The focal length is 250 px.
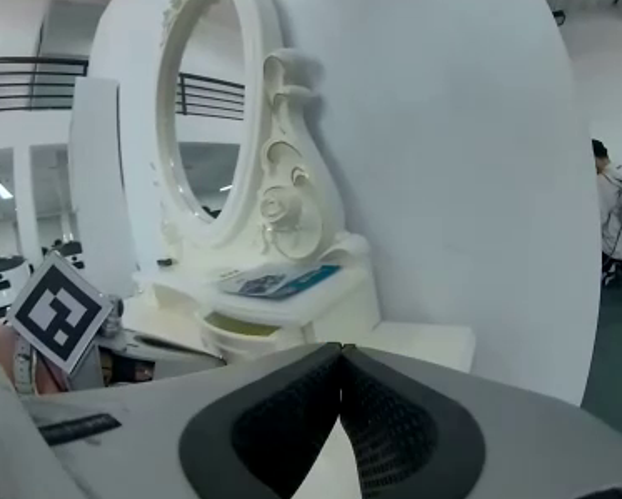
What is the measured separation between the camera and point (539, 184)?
197mm

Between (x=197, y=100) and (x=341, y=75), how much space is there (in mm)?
457

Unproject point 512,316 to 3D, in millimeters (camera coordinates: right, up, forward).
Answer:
(239, -89, 248)

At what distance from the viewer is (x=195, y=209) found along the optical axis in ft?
2.07

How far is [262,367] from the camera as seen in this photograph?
9.7 cm

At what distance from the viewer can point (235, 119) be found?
0.49 metres

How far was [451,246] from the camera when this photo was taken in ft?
0.91

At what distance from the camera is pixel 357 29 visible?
10.68 inches

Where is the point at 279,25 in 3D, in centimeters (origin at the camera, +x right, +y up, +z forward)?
(-6.8, 39.0, 34.5)

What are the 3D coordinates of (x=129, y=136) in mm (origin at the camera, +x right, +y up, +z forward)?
(-913, 524, 1041)

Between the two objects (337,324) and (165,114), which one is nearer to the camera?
(337,324)

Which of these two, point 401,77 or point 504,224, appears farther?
point 401,77

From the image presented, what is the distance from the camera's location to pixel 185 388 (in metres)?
0.08

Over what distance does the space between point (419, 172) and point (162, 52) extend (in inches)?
30.24

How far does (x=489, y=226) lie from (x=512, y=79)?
0.17 metres

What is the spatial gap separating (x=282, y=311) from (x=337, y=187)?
0.645ft

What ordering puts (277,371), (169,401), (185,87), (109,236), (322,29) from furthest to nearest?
1. (109,236)
2. (185,87)
3. (322,29)
4. (277,371)
5. (169,401)

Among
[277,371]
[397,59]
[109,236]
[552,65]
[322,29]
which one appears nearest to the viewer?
[277,371]

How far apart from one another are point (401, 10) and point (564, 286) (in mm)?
399

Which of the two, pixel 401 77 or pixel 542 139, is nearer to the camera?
pixel 542 139

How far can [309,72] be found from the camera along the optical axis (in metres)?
0.33

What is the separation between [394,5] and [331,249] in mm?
346

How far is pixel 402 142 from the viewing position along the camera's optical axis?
0.28 metres
